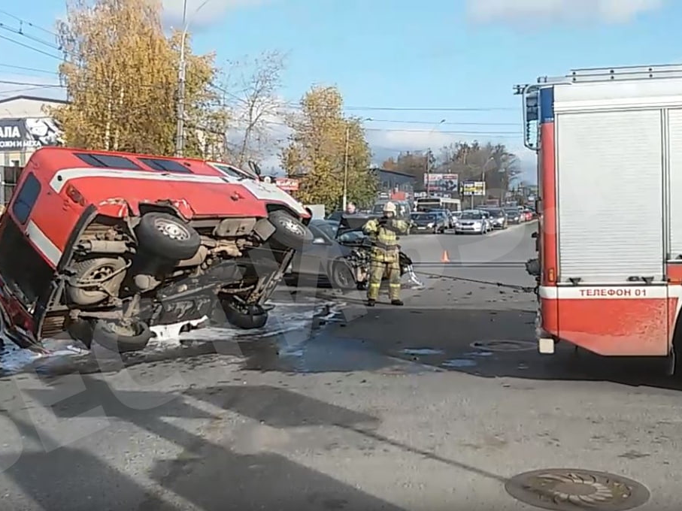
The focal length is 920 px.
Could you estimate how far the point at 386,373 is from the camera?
9.25 meters

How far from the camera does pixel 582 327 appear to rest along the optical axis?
775 centimetres

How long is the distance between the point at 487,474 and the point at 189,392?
3.57m

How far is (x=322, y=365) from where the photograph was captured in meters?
9.79

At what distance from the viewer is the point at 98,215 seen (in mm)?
8773

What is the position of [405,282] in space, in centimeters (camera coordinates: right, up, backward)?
(134, -55, -1906)

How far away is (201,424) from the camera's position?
717 cm

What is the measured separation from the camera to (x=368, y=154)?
2536 inches

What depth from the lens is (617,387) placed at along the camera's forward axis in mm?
8166

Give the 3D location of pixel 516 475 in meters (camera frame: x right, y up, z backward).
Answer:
(1.09, -1.37, -5.70)

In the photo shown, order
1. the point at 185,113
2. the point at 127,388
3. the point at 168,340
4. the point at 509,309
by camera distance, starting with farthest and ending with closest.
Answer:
the point at 185,113, the point at 509,309, the point at 168,340, the point at 127,388

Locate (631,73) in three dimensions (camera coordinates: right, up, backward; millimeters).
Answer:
(2455, 1543, -7729)

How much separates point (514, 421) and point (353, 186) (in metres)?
56.5

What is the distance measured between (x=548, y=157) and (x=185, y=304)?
494cm

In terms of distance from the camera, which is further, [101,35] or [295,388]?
[101,35]

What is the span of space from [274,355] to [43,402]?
2.95 meters

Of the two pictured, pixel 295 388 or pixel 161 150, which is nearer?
pixel 295 388

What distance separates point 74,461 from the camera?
6.25 meters

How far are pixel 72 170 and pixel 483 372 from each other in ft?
14.8

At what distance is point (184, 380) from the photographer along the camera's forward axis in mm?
9048

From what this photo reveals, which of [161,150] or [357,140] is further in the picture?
[357,140]

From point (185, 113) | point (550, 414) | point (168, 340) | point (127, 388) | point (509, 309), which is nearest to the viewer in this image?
point (550, 414)

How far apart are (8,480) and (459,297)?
36.9 ft
